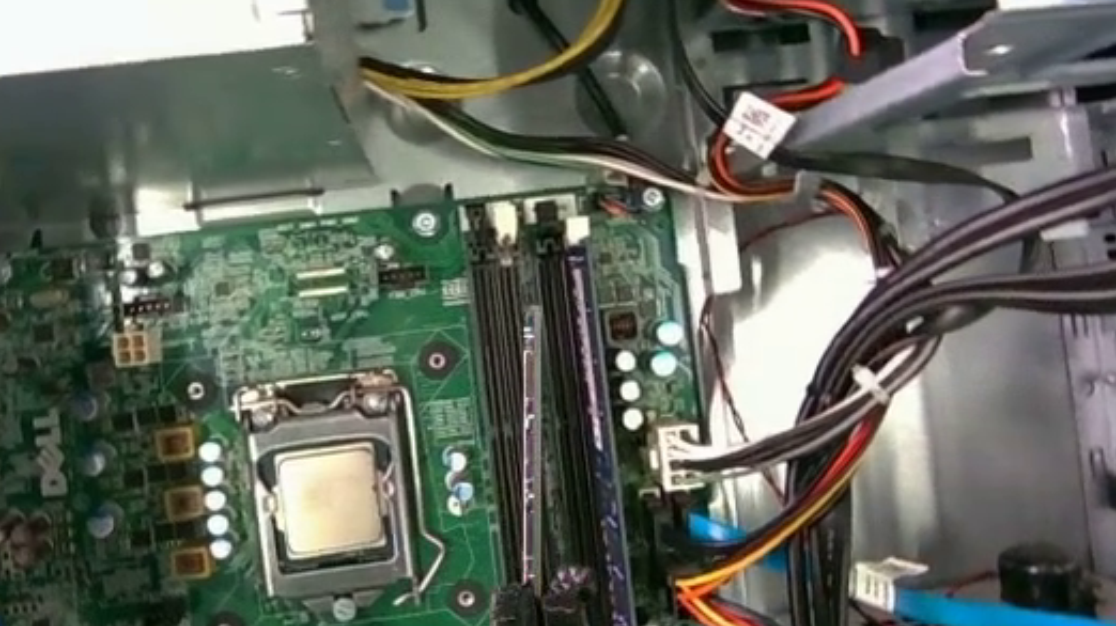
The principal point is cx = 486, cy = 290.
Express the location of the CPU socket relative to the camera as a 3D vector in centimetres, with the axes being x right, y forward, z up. [-4.8, 25.9, -4.6]
